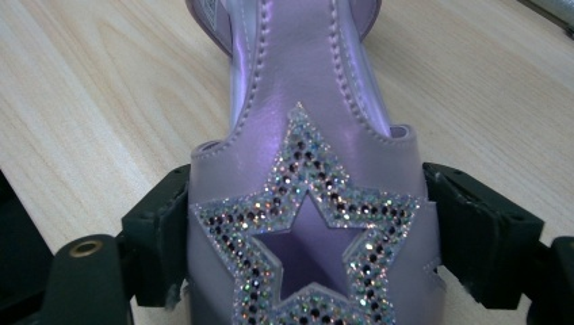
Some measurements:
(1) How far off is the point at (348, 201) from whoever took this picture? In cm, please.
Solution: 6.3
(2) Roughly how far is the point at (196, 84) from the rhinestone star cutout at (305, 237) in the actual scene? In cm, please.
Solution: 8.8
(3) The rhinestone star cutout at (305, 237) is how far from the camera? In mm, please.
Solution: 62
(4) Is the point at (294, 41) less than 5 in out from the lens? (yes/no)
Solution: yes
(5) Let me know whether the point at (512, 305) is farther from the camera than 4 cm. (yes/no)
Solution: yes
